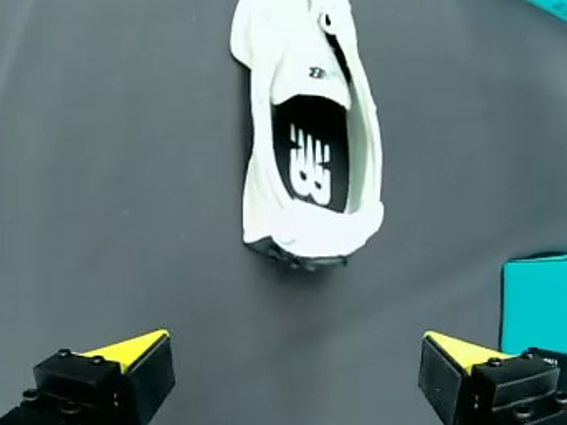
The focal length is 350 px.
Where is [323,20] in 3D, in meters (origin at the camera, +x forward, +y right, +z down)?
(0.215, 0.026, -0.134)

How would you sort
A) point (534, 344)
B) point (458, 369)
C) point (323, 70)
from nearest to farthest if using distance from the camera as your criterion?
1. point (458, 369)
2. point (323, 70)
3. point (534, 344)

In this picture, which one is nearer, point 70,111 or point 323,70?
point 323,70

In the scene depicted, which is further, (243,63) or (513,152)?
(513,152)

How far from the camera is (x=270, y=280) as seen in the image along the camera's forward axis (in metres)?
0.270

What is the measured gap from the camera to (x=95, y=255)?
253mm

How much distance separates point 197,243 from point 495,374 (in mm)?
233

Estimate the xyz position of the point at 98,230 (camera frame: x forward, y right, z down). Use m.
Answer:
(0.256, -0.152, 0.015)

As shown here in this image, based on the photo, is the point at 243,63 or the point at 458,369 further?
the point at 243,63

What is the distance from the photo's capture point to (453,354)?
0.086 m

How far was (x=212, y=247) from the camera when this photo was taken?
0.267 meters

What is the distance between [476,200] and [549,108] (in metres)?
0.207

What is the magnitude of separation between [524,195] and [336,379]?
0.910 ft

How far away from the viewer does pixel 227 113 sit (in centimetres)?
28.4

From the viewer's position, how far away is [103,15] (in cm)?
28.1

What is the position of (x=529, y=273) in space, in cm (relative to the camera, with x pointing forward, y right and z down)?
(26.4, 23.0, 5.8)

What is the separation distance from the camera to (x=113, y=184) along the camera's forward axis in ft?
0.862

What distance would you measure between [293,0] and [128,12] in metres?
0.182

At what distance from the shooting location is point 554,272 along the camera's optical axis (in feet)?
0.763

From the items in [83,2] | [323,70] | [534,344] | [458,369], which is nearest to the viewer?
[458,369]

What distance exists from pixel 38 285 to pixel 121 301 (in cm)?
8.2

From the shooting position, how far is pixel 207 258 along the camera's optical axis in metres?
0.266

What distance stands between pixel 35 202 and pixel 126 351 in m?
0.235
